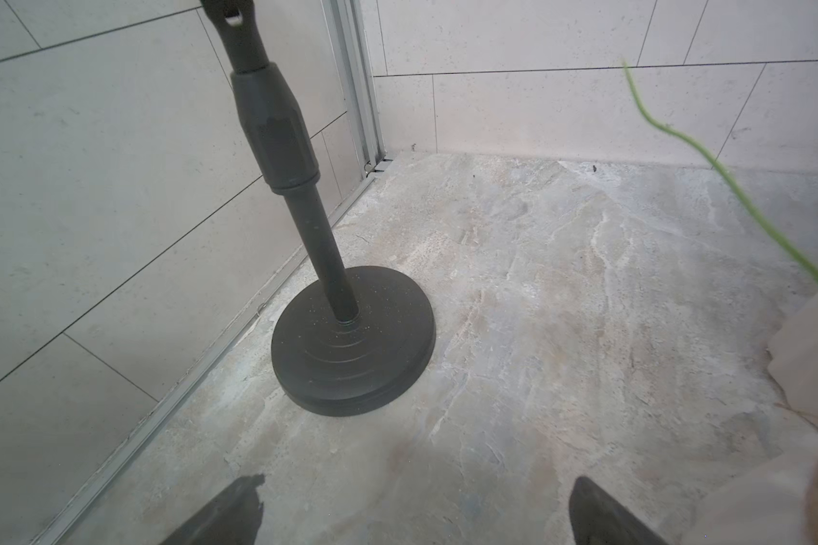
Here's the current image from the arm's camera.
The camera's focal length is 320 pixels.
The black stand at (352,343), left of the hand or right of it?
left
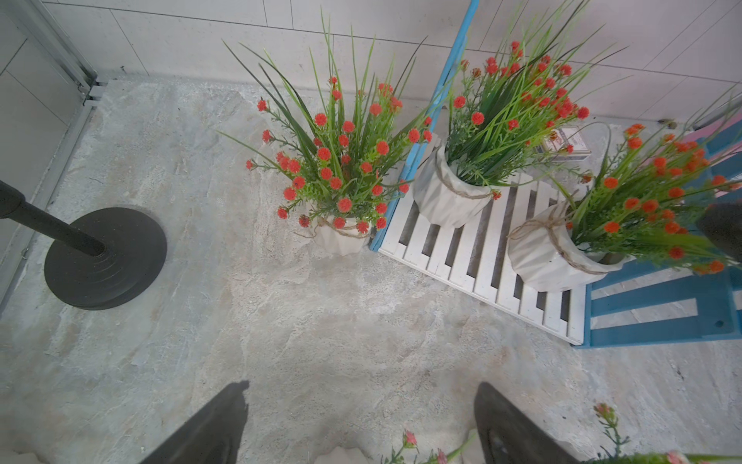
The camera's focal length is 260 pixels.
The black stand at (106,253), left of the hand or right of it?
left
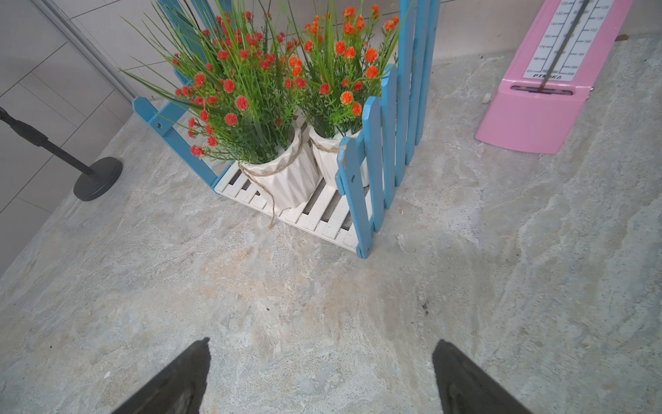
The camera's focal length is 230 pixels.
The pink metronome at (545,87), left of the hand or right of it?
right
